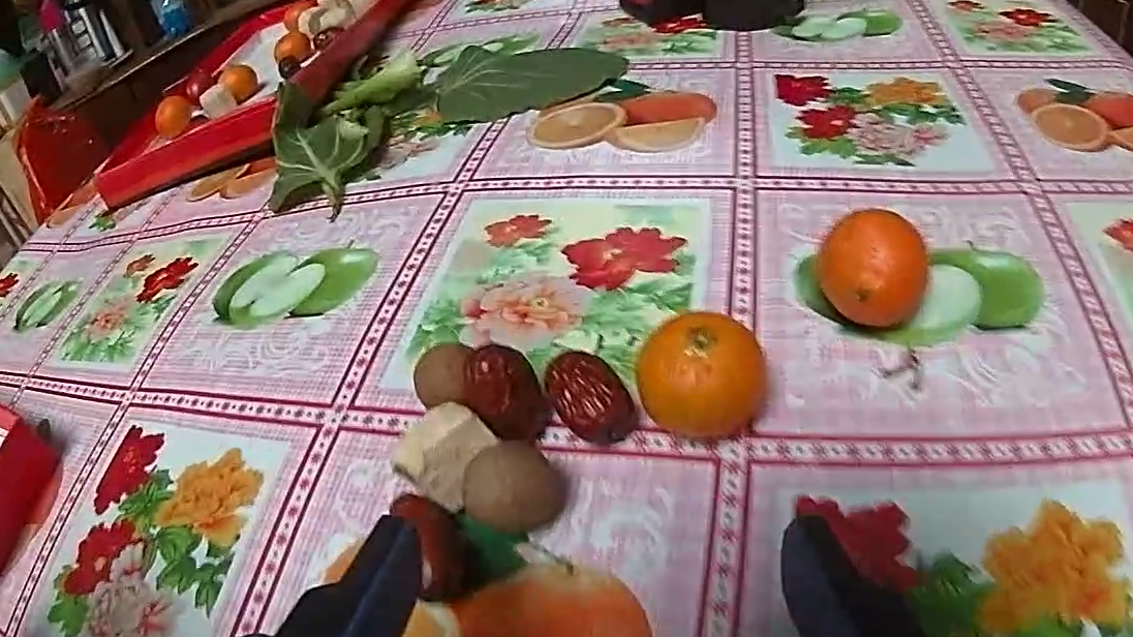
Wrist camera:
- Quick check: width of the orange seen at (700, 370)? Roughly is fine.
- ~3 cm
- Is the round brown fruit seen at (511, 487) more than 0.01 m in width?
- Yes
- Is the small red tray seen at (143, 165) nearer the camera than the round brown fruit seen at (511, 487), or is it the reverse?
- The round brown fruit
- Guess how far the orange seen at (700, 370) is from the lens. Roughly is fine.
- ~15 cm
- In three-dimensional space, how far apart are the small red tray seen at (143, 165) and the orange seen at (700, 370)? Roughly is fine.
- ~42 cm
